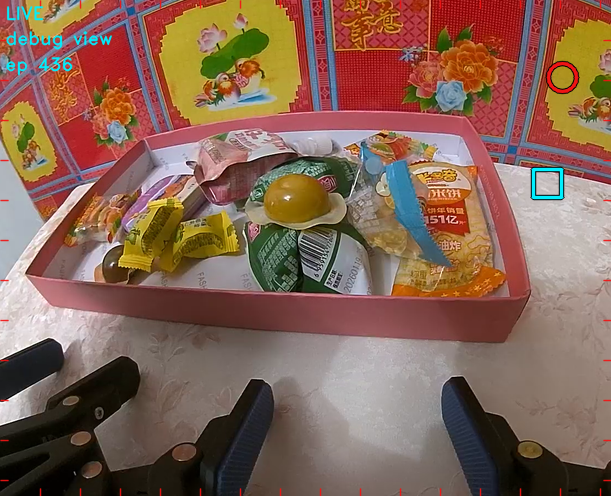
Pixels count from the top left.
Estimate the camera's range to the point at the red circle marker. I'd estimate 16.9 centimeters.
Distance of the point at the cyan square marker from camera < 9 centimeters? No.
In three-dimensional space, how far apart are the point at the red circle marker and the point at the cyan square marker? 8.6 centimeters
